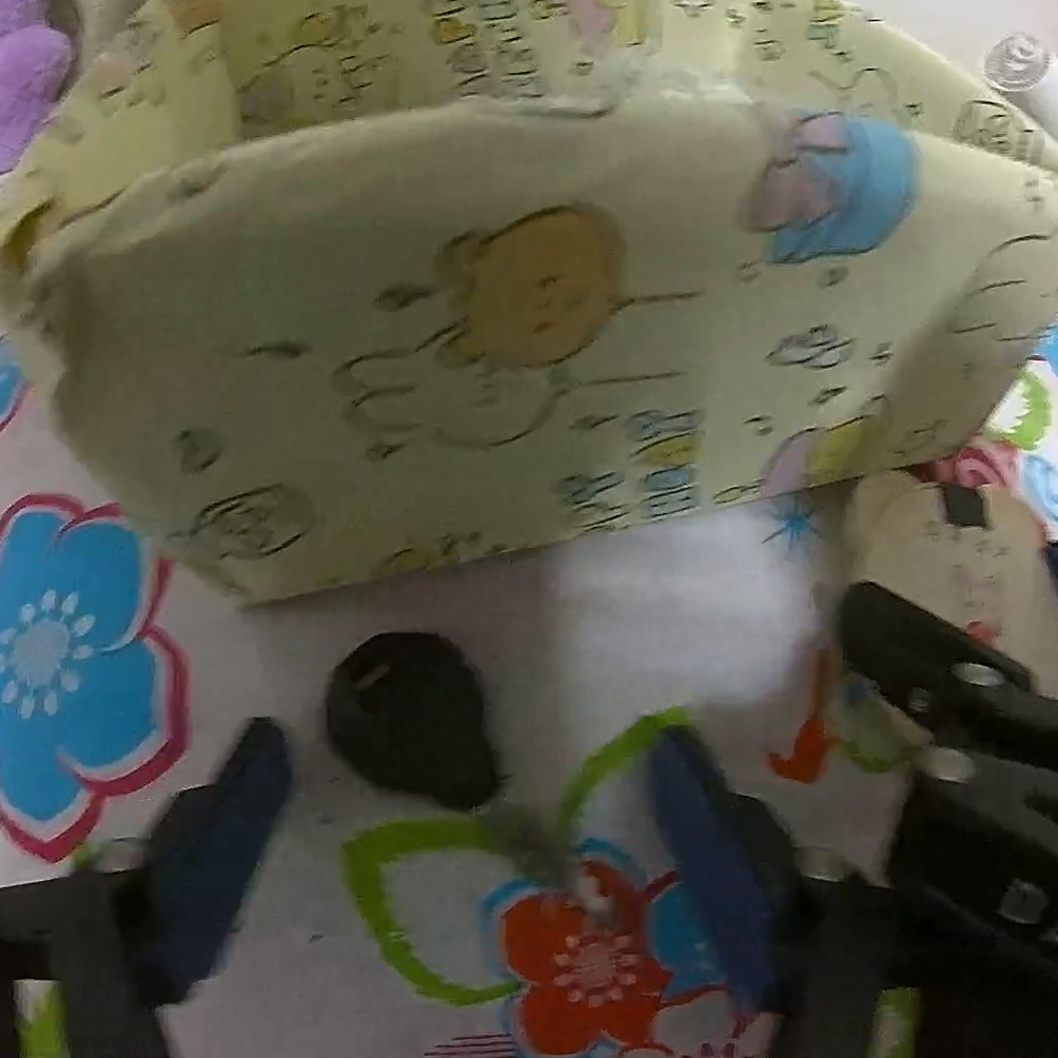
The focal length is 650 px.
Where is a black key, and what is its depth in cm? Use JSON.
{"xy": [410, 720], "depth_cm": 12.4}
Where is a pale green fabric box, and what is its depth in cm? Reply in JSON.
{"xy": [510, 297], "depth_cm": 6.7}
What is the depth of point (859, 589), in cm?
11.8
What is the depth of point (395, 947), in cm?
10.7
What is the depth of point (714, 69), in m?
0.163
